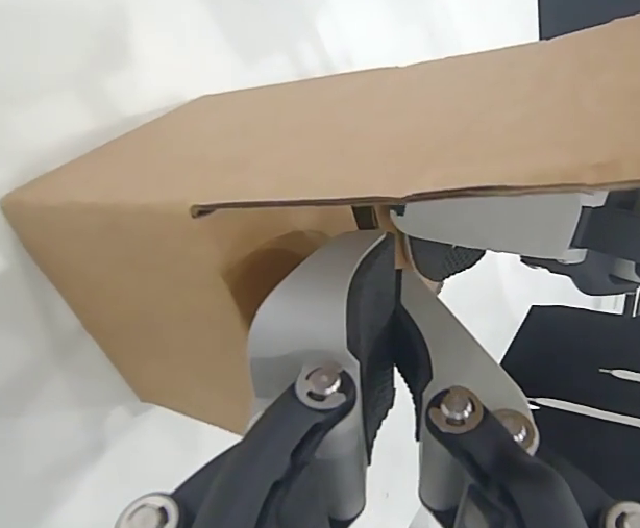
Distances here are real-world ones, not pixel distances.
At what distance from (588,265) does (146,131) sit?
143 millimetres

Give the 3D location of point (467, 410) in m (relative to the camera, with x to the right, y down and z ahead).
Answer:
(0.025, 0.025, 0.083)

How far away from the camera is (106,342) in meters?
0.166

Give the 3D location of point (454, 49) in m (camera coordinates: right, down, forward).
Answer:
(0.096, -0.154, 0.348)

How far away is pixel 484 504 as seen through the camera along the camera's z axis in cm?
7.4

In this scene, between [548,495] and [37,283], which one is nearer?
[548,495]

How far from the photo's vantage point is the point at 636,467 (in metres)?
0.666

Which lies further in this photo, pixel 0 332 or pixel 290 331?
pixel 0 332

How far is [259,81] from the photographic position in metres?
0.216

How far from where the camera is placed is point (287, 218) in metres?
0.120

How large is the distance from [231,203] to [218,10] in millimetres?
133

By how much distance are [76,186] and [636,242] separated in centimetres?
14.6

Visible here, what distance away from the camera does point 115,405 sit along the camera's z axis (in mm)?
178

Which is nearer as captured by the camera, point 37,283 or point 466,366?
point 466,366

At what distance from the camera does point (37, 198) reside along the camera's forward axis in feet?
0.447

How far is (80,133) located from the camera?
163 millimetres

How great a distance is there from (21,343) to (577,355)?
31.62 inches

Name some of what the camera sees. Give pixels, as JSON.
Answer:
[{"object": "carton", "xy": [468, 129]}]
